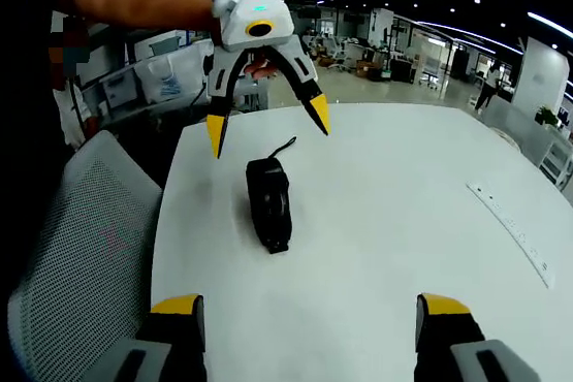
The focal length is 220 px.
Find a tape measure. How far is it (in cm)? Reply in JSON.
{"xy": [268, 200], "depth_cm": 23.1}
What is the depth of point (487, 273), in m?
0.232
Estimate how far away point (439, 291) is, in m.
0.220
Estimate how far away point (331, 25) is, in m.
4.440
